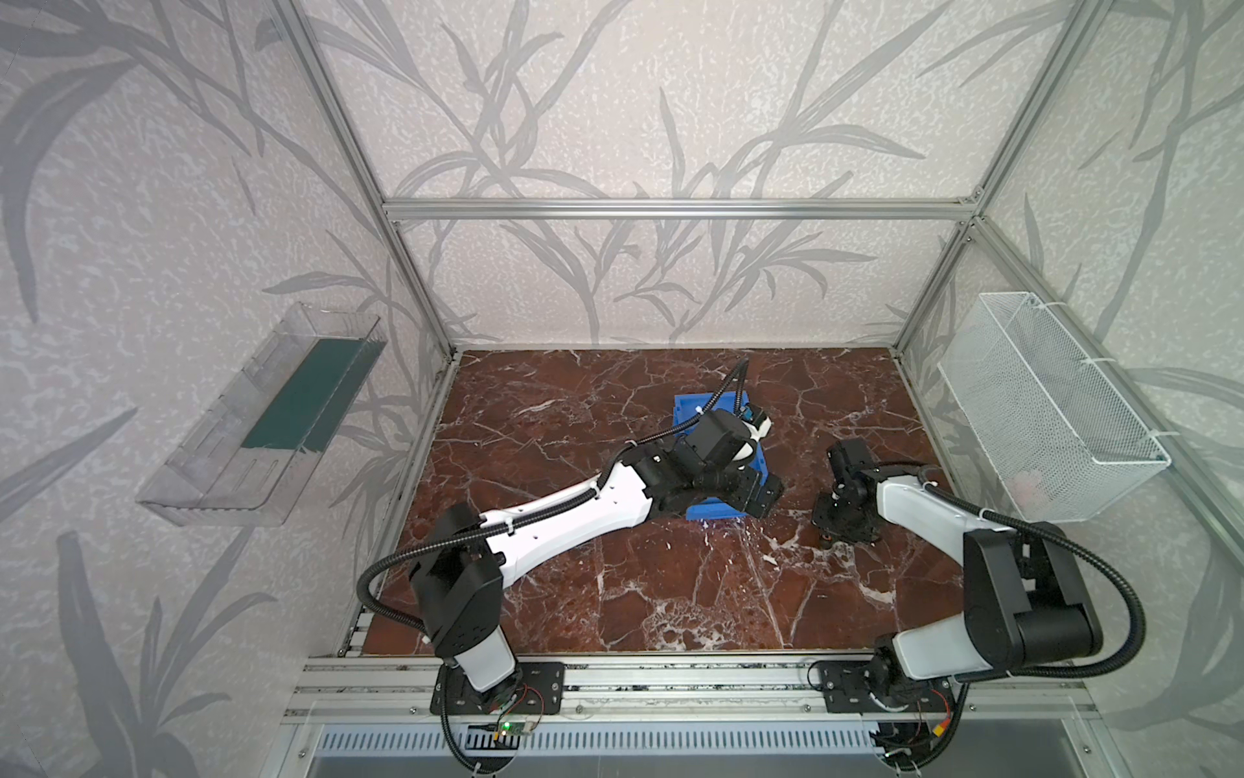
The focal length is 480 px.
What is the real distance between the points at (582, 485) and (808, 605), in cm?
54.9
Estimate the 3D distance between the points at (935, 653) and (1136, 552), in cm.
37.1
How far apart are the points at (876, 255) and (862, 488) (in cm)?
63.3
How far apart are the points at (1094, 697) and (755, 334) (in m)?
0.912
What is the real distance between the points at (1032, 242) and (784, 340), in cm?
55.0
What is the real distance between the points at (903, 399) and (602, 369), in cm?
73.4
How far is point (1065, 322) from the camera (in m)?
0.760
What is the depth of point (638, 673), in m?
0.769
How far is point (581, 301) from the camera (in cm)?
116.8
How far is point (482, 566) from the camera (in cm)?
42.4
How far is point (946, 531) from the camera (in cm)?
53.3
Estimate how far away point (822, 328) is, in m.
1.251
